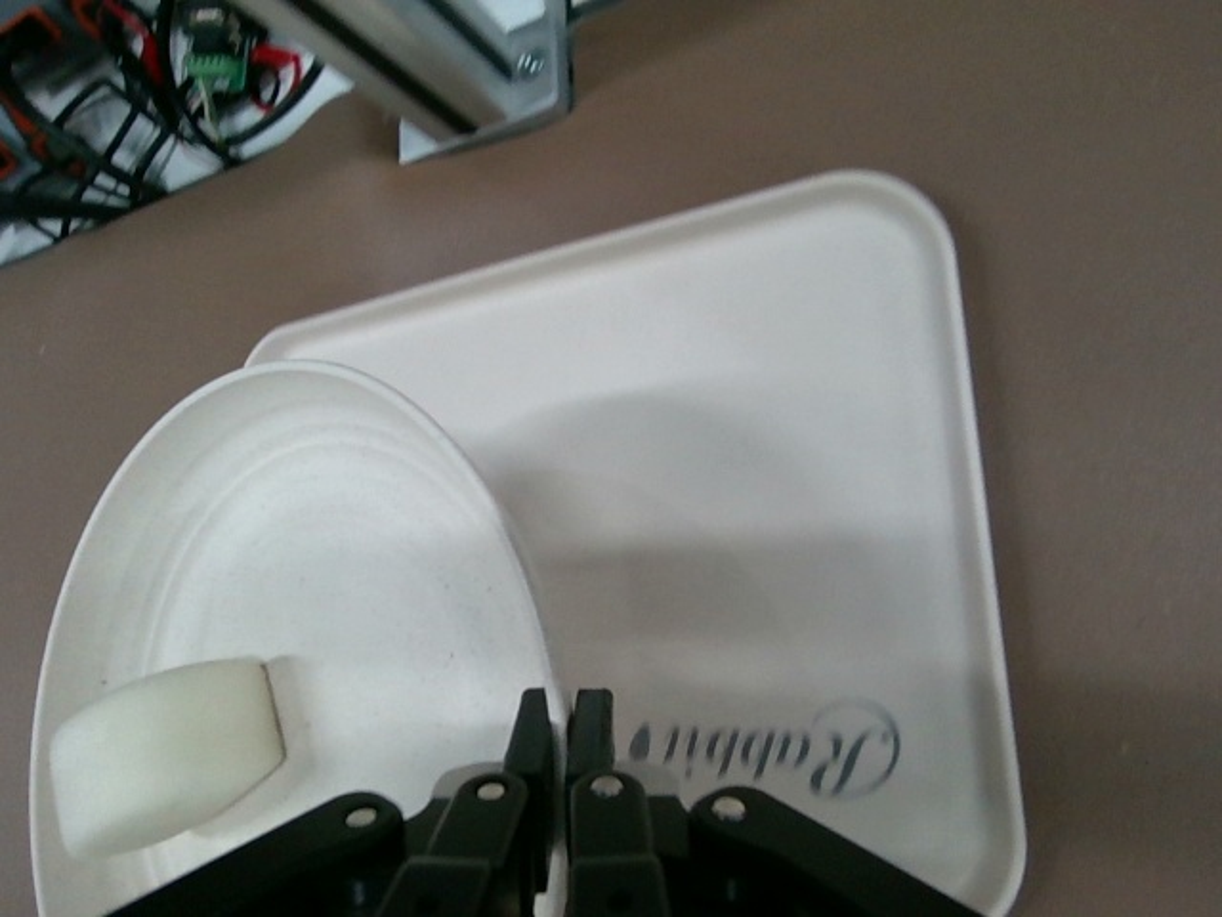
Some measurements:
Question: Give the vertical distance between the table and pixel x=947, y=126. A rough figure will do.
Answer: 0 inches

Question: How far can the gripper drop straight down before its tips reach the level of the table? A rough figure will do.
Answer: 3 inches

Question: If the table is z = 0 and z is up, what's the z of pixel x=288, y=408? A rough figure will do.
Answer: 4 inches

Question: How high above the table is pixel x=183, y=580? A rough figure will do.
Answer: 3 inches

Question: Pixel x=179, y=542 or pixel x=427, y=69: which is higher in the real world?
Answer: Pixel x=179, y=542

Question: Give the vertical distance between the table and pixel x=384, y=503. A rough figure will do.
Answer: 3 inches

